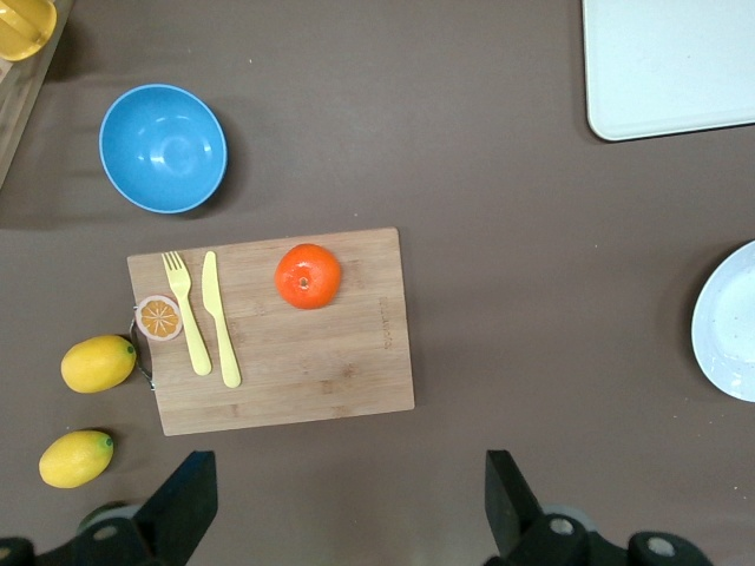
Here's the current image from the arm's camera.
[request] Estimate depth: the plate. [inches] Reply in plain English.
[reply] The plate sits about 23.6 inches away.
[request] How far does the camera sit from the orange in inches? Reply in plain English.
[reply] Looks like 19.9 inches.
[request] From this photo, how wide is the orange in inches? Reply in plain English.
[reply] It measures about 2.9 inches.
[request] The orange at [308, 276] and the plate at [729, 324]: distance in inches? Reply in plain English.
[reply] roughly 21.8 inches
